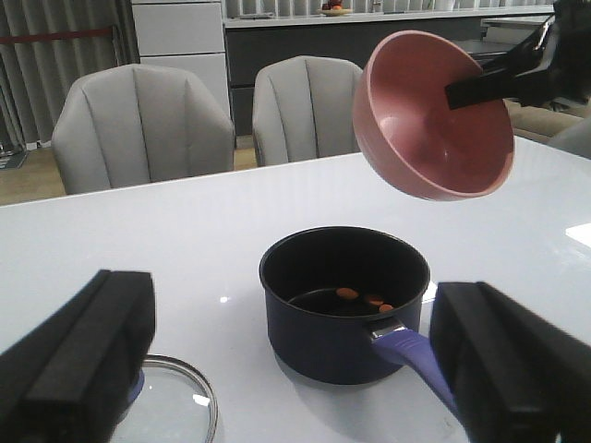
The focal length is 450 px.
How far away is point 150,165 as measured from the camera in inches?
53.53

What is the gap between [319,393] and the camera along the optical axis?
1.366 feet

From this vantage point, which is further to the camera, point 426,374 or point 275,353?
point 275,353

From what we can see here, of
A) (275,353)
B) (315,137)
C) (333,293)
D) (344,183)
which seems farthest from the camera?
(315,137)

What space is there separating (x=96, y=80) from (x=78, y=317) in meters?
1.351

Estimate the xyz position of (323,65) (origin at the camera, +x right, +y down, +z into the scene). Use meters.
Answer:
(0.089, -0.441, 1.470)

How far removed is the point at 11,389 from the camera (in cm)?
6.5

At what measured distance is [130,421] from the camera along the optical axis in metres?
0.396

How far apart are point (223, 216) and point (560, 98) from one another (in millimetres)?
570

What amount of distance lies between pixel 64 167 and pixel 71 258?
0.630 meters

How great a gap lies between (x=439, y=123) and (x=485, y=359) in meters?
0.321

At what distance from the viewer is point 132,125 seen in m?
1.313

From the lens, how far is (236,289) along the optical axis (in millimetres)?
567

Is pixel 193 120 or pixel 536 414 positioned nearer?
pixel 536 414

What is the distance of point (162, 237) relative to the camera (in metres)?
0.703

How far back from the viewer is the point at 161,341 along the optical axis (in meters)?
0.486

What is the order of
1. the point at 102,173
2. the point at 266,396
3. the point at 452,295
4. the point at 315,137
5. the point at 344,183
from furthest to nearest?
the point at 315,137
the point at 102,173
the point at 344,183
the point at 266,396
the point at 452,295

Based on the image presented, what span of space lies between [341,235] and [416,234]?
209mm

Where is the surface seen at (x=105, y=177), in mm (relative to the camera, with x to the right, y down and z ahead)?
(-537, -66, 1283)

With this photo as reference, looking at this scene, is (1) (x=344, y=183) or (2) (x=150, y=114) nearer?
(1) (x=344, y=183)

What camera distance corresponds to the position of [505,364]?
7.6 centimetres

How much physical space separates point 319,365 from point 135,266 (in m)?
0.329

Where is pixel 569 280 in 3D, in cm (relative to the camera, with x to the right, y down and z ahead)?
(33.9, 9.8, 56.8)
